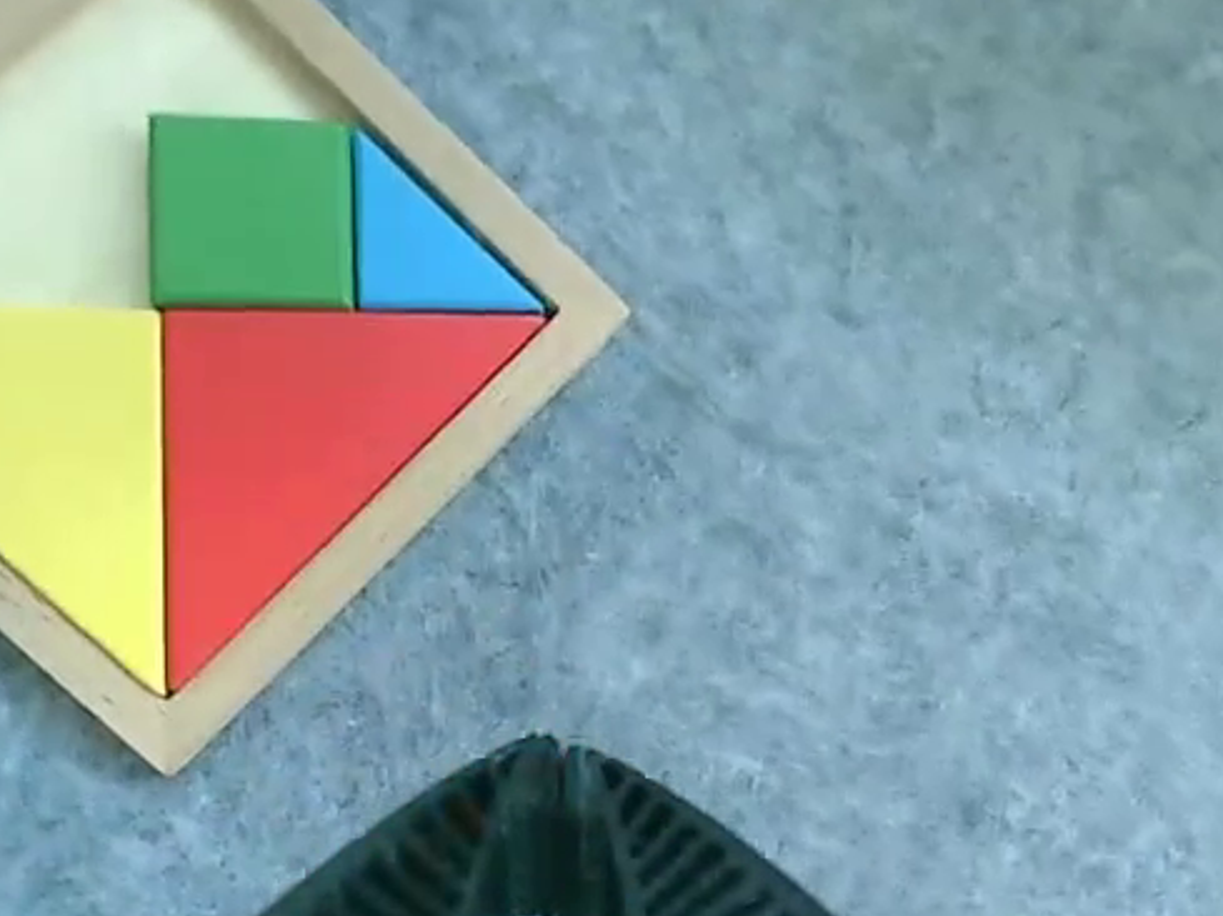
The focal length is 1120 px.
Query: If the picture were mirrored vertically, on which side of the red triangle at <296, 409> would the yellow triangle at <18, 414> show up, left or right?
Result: Left
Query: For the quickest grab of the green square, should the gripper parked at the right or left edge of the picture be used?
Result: Left
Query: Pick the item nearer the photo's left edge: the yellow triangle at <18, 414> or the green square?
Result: The yellow triangle
